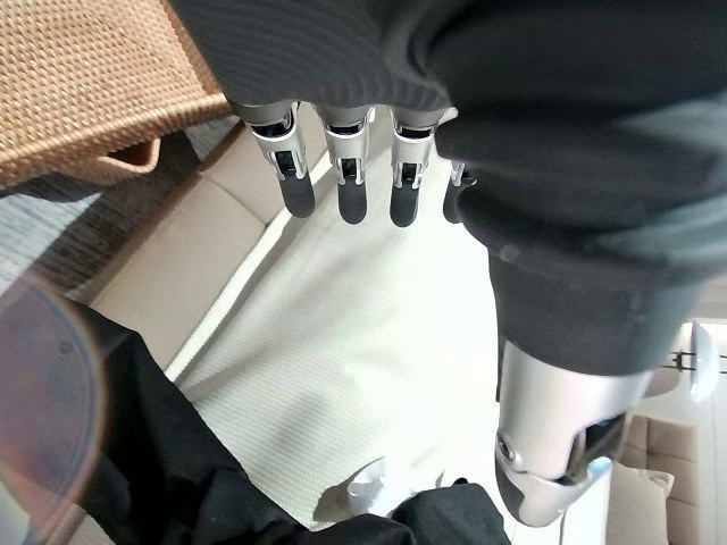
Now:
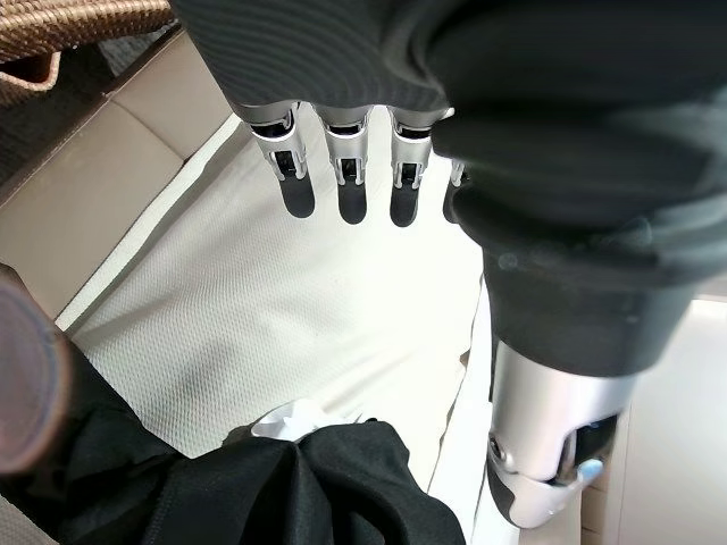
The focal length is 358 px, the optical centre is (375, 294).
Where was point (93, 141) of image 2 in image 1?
[192, 214]
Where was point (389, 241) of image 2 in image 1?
[460, 288]
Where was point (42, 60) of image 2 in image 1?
[144, 147]
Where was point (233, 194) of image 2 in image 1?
[312, 253]
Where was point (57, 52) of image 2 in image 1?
[157, 139]
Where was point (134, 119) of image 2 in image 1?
[225, 193]
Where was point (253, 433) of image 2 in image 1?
[350, 492]
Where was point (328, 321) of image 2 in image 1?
[409, 371]
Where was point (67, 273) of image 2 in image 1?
[171, 333]
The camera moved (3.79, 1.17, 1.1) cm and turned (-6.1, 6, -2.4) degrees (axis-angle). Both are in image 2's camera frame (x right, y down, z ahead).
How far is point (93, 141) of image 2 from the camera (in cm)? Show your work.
Same point in image 1: (192, 214)
Lens distortion: small
Corrected for the turn = (192, 214) rotated by (6.1, -6, 2.4) degrees = (139, 157)
Shift in x = 139 - 93 = 46 px
Pixels from centre = 139 - 375 = -236 px
Depth = (focal length * move right - pixels from centre * move ahead) / shift = (358 * 3.79 - (-236) * 1.1) / 46 = (1356.82 - (-259.6)) / 46 = 1616.42 / 46 = 35.1 cm
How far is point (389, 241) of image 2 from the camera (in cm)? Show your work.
Same point in image 1: (460, 288)
Lens distortion: small
Corrected for the turn = (460, 288) rotated by (6.1, -6, 2.4) degrees = (423, 253)
Shift in x = 423 - 389 = 34 px
Pixels from centre = 423 - 375 = 48 px
Depth = (focal length * move right - pixels from centre * move ahead) / shift = (358 * 3.79 - 48 * 1.1) / 34 = (1356.82 - 52.8) / 34 = 1304.02 / 34 = 38.4 cm
